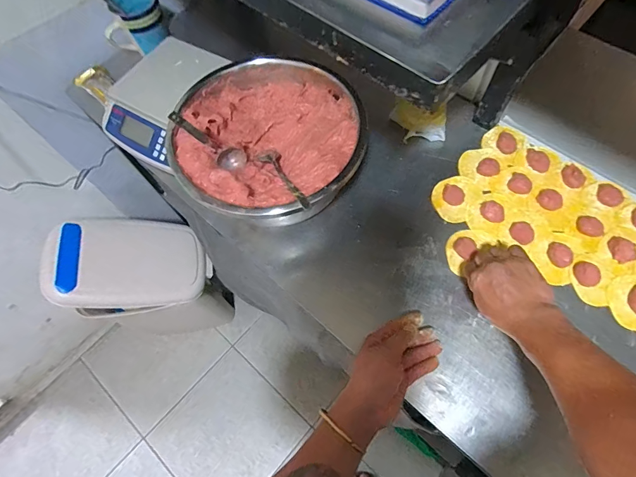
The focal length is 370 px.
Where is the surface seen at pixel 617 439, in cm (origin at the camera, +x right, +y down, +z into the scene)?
(24.3, 16.2, 28.5)

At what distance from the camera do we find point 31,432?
1.264m

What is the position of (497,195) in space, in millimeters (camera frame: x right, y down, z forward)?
(300, -73, 599)

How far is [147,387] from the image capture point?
1.295m

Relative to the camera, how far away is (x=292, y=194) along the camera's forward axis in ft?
1.598

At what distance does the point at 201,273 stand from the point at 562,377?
0.845 m

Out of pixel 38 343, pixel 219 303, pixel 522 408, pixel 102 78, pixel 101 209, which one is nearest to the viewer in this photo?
pixel 522 408

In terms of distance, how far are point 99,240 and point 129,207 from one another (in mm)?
188

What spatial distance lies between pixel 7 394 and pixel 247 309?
2.534ft

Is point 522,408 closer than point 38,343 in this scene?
Yes

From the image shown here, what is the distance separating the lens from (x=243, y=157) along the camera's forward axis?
0.548 meters

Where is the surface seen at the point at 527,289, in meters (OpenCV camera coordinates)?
(0.253, 0.061, 0.429)

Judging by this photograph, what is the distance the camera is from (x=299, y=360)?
126.5 cm

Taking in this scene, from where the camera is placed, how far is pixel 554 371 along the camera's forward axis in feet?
1.184

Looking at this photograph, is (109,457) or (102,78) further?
(109,457)

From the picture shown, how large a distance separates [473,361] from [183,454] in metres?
1.090

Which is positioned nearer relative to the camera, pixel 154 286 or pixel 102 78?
pixel 102 78

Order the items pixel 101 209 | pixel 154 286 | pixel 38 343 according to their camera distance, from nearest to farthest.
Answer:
pixel 154 286, pixel 101 209, pixel 38 343

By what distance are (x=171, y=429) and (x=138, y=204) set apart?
2.443ft

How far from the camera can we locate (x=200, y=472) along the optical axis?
1181mm

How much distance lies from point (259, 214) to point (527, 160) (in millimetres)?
468

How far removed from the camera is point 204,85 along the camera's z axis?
585mm

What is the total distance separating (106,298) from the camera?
34.78 inches
